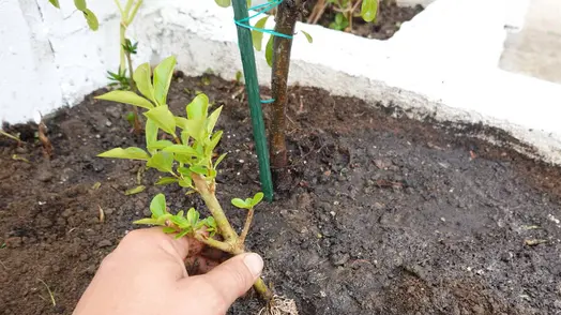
Operator: Say which is nearer to the lens: the surface at (140, 180) or the plant stem at (227, 231).
Robot: the plant stem at (227, 231)
Operator: need distance the sprout in soil at (199, 179) to the plant stem at (227, 231)
Robot: 4.7 cm
Operator: Depth comparison between the surface at (283, 30) and the sprout in soil at (199, 179): which is farther?
Robot: the surface at (283, 30)
Operator: How far from the camera would you say the surface at (454, 62) is?
Robot: 71.7 cm
Operator: How far is the surface at (503, 121) from where the picture was taken?
Robot: 68.7 cm
Operator: In the actual world, the surface at (454, 62) is how far from the surface at (283, 30)?
Robot: 23.0 cm
